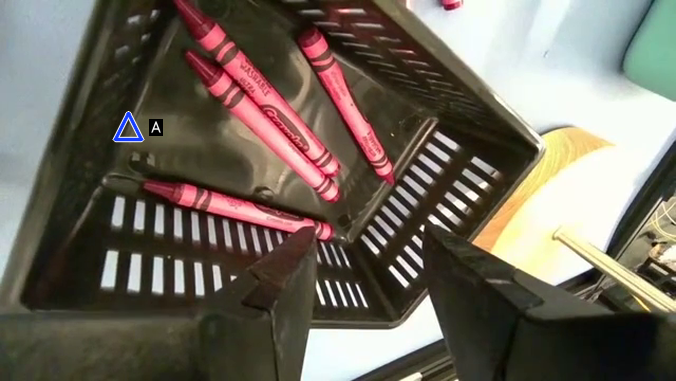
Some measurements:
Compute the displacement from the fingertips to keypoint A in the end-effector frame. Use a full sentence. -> The end effector reaches keypoint A with its fingertips after moving 8.4 centimetres to the left, 3.4 centimetres up and 2.4 centimetres forward.
